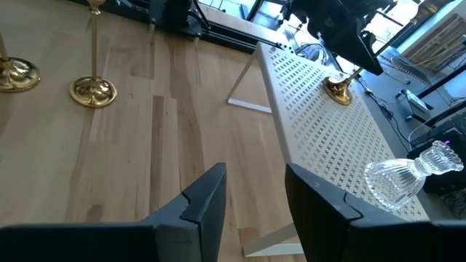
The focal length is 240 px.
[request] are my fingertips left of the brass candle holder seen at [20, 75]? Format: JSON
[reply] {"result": false}
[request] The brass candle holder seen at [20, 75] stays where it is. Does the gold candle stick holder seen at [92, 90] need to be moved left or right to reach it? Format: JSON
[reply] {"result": "left"}
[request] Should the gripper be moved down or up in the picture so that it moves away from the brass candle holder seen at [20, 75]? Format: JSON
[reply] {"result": "down"}
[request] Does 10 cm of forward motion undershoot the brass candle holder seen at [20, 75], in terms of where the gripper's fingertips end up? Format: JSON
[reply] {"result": true}
